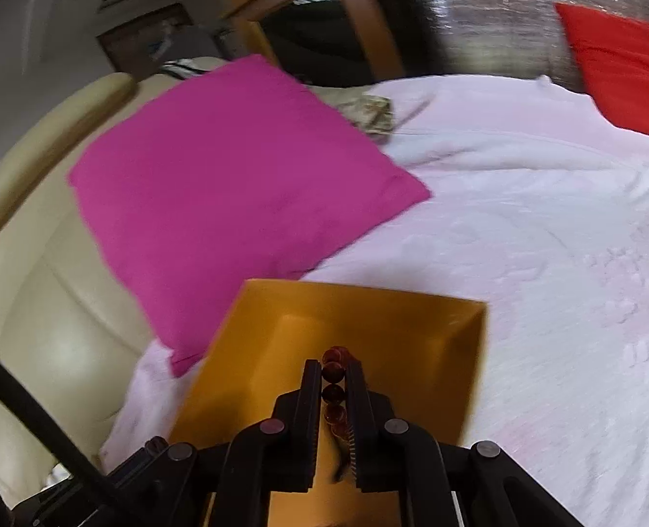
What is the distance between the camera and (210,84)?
1.107ft

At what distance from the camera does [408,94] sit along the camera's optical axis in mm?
428

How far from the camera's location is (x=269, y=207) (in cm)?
29.8

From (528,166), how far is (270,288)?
36.5 cm

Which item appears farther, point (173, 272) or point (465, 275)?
point (173, 272)

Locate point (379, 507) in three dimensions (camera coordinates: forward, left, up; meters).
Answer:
(0.141, -0.035, -0.154)

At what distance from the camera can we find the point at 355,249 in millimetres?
329

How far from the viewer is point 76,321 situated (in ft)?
1.006

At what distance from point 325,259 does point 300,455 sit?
27.4 centimetres

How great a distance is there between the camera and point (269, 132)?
0.320 meters

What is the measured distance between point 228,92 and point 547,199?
0.413 metres

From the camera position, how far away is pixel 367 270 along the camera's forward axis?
0.980ft

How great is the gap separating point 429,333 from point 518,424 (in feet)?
0.307

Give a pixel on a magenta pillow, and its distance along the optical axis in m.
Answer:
[237,182], 0.297 m

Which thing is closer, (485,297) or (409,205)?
(485,297)

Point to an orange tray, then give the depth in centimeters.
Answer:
(397, 318), 20.2 centimeters

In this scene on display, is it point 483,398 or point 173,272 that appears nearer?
point 483,398

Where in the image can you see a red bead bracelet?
(334, 371)

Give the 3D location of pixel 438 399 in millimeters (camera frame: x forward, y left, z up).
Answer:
(175, -77, -90)

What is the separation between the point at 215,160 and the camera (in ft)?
0.982
